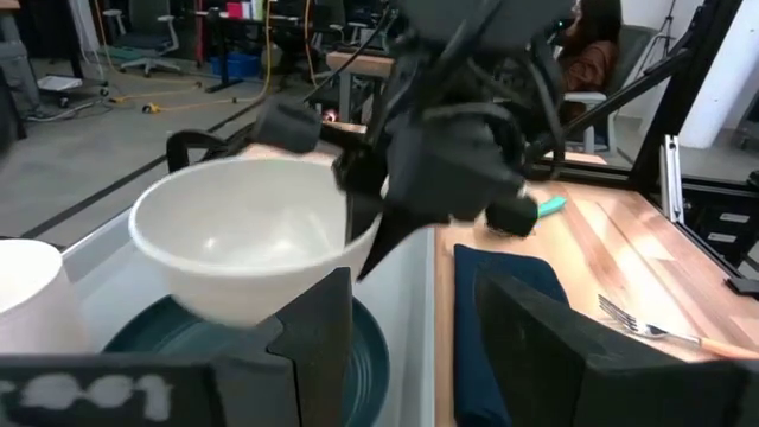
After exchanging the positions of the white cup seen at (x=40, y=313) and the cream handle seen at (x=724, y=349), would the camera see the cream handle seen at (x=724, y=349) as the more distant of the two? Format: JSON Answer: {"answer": "no"}
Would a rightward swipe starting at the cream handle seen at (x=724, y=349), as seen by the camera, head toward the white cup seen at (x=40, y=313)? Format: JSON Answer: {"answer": "no"}
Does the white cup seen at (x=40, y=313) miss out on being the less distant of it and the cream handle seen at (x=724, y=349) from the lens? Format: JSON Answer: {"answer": "no"}
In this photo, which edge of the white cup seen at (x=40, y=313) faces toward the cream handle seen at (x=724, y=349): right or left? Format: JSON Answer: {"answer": "right"}
